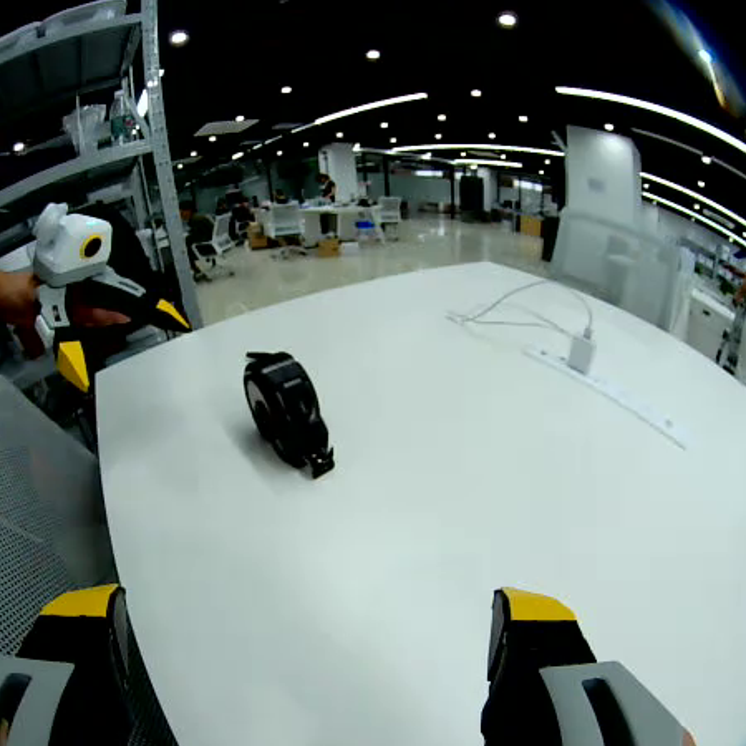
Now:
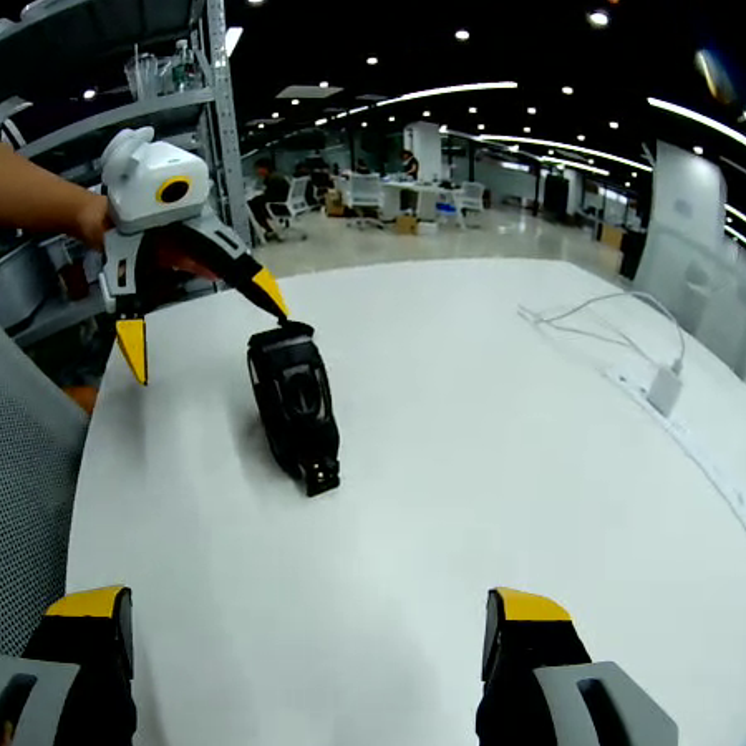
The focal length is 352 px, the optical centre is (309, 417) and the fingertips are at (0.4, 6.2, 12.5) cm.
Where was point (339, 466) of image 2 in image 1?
[332, 452]
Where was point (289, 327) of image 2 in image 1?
[268, 356]
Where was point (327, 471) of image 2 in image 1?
[324, 457]
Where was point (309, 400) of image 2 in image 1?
[306, 403]
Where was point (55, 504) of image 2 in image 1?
[89, 533]
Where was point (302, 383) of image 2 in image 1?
[299, 392]
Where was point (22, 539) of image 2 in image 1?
[70, 565]
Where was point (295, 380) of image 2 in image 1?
[293, 390]
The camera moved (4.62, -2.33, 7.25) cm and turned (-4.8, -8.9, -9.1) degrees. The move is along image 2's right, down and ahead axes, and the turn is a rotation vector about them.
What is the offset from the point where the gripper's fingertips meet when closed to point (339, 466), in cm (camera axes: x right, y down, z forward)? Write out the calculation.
Match in image 1: (332, 452)
Lens distortion: small
Without the rotation = (332, 452) rotated by (4.8, 8.9, 9.1) degrees = (384, 431)
Shift in x = 384 - 339 = 45 px
Pixels from centre = 384 - 309 = 75 px
Depth = (focal length × move right - pixels from centre × move ahead) / shift = (352 × 4.62 - 75 × 7.25) / 45 = (1626.24 - 543.75) / 45 = 1082.49 / 45 = 24.1 cm
Right of the camera = (x - centre x) × depth / focal length = (339 - 309) × 24.1 / 352 = 2.1 cm
Down from the camera = (y - centre y) × depth / focal length = (466 - 417) × 24.1 / 352 = 3.4 cm
From the fingertips = (right, down, depth) - fingertips = (2.1, 3.4, 24.1) - (0.4, 6.2, 12.5) = (1.7, -2.8, 11.6) cm
Between the fingers? no
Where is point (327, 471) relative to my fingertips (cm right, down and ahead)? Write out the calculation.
Match in image 1: (324, 457)
Lens distortion: small
Without the rotation = (324, 457) rotated by (4.8, 8.9, 9.1) degrees = (375, 434)
Shift in x = 375 - 327 = 48 px
Pixels from centre = 375 - 309 = 66 px
Depth = (focal length × move right - pixels from centre × move ahead) / shift = (352 × 4.62 - 66 × 7.25) / 48 = (1626.24 - 478.5) / 48 = 1147.74 / 48 = 23.9 cm
Right of the camera = (x - centre x) × depth / focal length = (327 - 309) × 23.9 / 352 = 1.2 cm
Down from the camera = (y - centre y) × depth / focal length = (471 - 417) × 23.9 / 352 = 3.7 cm
From the fingertips = (right, down, depth) - fingertips = (1.2, 3.7, 23.9) - (0.4, 6.2, 12.5) = (0.8, -2.5, 11.4) cm
Between the fingers? no
